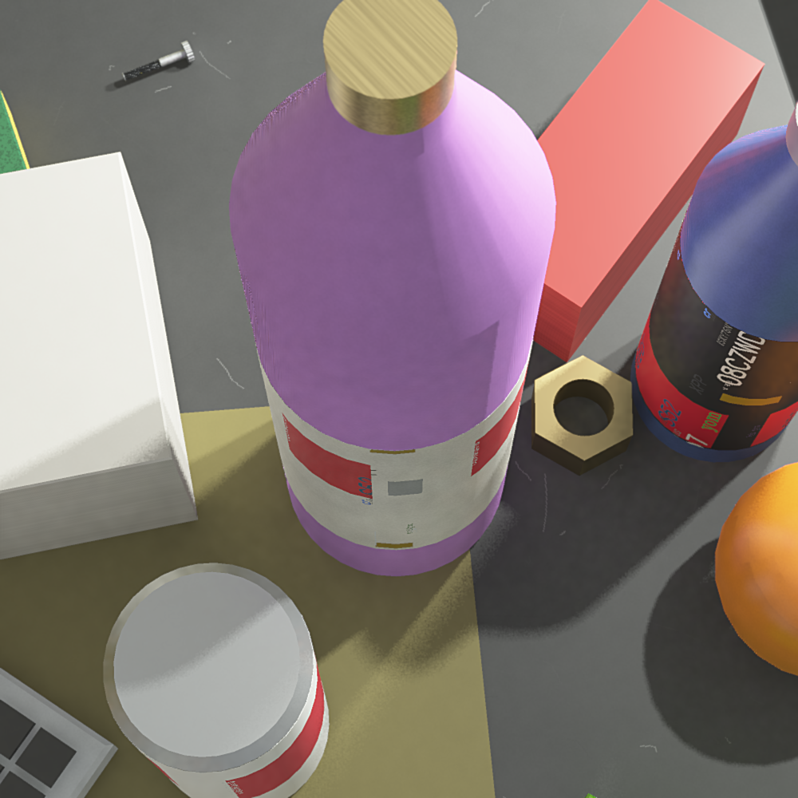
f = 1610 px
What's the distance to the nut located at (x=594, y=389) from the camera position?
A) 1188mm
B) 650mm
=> B
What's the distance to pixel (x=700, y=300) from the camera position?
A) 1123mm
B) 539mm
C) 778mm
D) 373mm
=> B
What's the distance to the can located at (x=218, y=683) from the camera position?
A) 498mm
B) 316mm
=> A
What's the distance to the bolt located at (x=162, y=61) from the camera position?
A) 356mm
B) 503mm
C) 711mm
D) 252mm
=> C
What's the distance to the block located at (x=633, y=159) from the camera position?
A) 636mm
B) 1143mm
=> A
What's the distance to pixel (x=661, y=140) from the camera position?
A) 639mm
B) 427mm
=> A
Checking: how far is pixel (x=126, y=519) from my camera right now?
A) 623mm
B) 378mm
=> A
